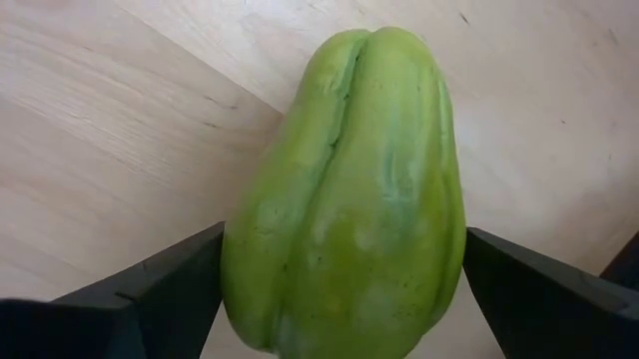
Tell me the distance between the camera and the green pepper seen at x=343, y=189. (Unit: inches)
3.2 inches
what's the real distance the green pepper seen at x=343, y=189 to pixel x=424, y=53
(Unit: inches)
1.8 inches
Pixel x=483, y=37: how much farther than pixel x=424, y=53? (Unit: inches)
1.2 inches
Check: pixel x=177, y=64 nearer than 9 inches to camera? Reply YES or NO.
YES
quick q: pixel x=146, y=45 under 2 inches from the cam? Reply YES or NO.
NO
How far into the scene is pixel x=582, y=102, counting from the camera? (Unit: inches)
5.2 inches
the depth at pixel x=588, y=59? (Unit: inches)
5.0 inches
